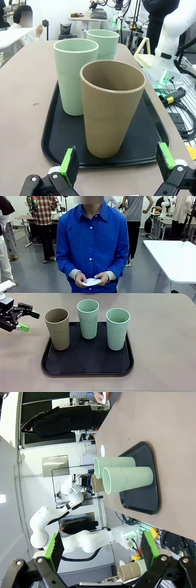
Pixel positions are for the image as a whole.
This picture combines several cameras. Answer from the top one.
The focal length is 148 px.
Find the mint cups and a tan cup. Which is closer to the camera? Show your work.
Mint cups: pixel (74, 75), depth ≈ 25.8 cm
Tan cup: pixel (110, 110), depth ≈ 17.4 cm
Depths: 17.4 < 25.8
Closer: tan cup
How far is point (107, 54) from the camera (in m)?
0.367
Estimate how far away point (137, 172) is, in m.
0.246
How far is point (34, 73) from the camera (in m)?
0.452
